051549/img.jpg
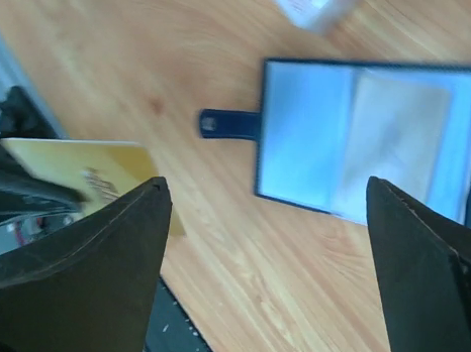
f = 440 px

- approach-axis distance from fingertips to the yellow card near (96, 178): 2 cm
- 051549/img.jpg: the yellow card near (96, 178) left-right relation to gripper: left
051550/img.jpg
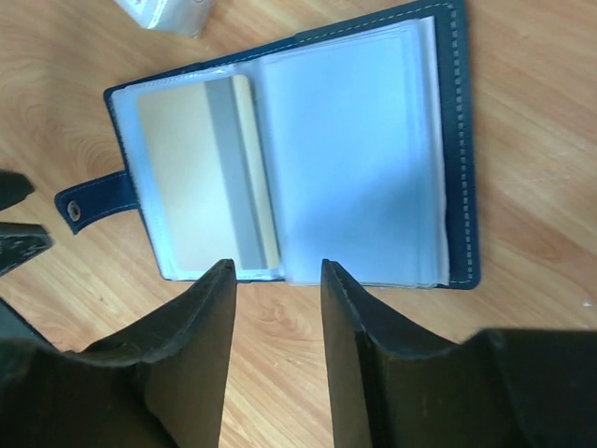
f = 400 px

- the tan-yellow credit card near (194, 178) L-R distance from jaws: left 3 cm
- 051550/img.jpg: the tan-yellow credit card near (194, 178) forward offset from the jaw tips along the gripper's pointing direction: 5 cm
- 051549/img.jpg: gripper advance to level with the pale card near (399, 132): 9 cm
